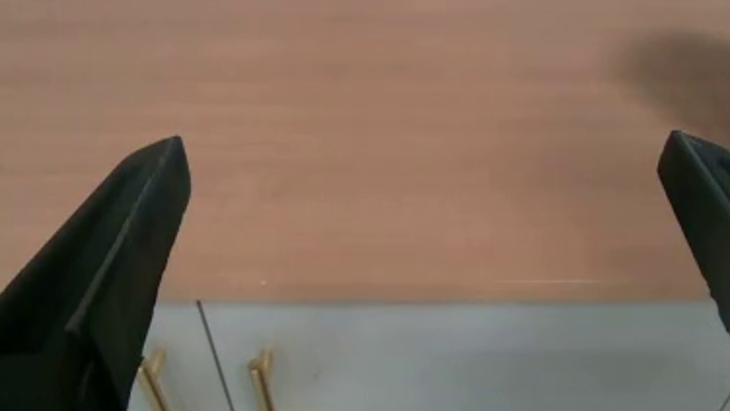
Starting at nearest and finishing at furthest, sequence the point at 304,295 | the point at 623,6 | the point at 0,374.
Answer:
the point at 0,374 < the point at 304,295 < the point at 623,6

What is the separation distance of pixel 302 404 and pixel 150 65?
0.346m

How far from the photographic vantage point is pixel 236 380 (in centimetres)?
47.0

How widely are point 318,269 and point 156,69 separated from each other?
0.307 m

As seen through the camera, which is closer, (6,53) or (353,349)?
(353,349)

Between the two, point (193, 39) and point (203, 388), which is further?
point (193, 39)

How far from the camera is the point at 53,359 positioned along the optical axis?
0.080 m

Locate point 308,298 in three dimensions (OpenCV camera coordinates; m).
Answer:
(-0.034, 0.057, 0.393)

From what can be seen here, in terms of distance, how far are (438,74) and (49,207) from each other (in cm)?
34.3

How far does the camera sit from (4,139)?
0.517 m

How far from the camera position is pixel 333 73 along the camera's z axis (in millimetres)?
589

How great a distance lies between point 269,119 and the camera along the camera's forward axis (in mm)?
533

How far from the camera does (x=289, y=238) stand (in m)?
0.428

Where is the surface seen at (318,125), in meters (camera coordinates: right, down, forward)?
(-0.038, -0.067, 0.524)

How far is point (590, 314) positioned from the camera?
0.408m

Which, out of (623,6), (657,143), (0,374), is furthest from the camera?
(623,6)

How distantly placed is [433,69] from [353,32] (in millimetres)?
107

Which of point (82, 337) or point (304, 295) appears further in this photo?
point (304, 295)

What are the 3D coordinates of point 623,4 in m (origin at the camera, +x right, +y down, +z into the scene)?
(0.293, -0.227, 0.696)

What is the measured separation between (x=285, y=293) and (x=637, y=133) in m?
0.319

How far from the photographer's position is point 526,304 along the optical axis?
39.7 cm

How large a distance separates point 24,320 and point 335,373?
0.390 m

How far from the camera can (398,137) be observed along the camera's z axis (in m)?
0.511
